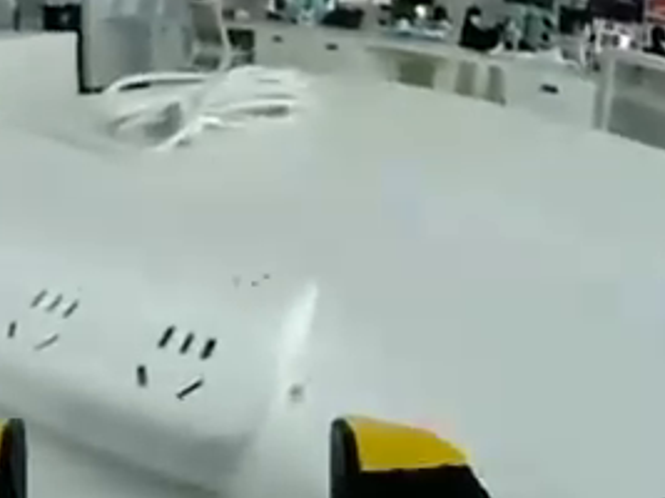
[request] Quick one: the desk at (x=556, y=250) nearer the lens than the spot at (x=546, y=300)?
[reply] no
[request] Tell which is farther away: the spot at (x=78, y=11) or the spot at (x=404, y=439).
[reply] the spot at (x=78, y=11)
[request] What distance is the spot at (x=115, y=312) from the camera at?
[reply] about 6.0 inches
